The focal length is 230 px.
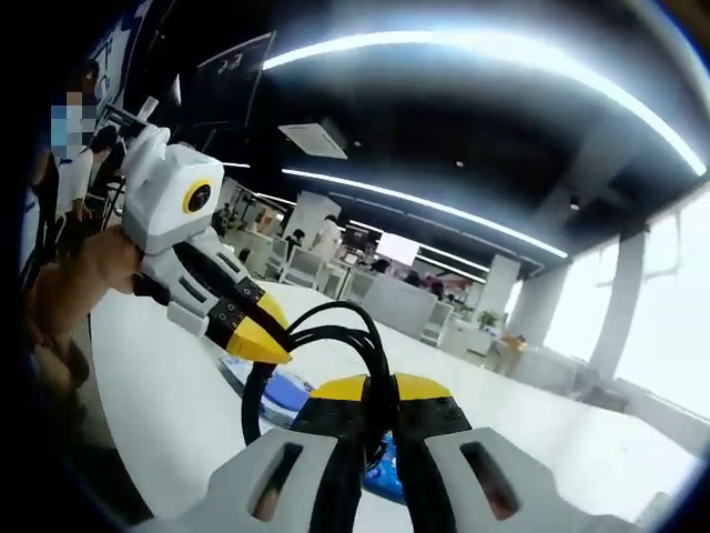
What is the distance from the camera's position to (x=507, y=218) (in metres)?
3.633

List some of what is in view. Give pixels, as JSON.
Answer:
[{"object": "cable", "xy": [372, 333]}, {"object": "table", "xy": [156, 411]}]

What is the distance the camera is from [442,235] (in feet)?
17.230

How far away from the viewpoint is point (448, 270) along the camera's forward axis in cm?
516.8

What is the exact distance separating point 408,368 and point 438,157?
2.999m

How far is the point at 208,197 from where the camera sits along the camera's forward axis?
0.138 meters

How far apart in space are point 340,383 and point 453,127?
283.1 cm

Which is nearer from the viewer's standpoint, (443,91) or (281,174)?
(443,91)

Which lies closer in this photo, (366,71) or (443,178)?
(366,71)

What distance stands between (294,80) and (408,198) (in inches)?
115.70

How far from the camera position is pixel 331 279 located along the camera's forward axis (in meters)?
3.784

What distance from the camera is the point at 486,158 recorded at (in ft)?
8.084

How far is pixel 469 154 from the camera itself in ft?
8.405

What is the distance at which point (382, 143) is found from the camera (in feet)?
10.157

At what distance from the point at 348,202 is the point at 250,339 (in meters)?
5.434

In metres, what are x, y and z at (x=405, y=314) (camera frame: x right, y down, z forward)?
(0.186, 0.280, 1.492)

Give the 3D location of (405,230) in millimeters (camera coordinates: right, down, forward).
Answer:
(656, -919, 5266)

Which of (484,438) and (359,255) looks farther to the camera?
(359,255)
